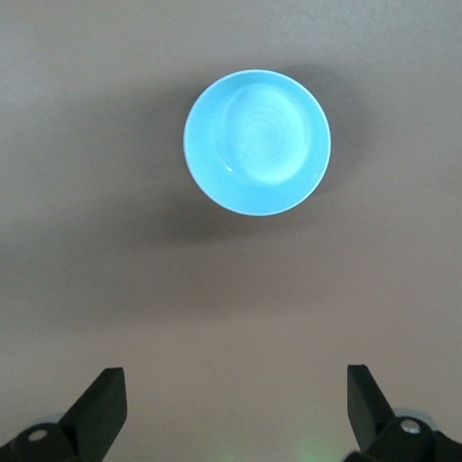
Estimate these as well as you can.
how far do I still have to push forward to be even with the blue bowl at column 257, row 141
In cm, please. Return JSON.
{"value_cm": 20.4}
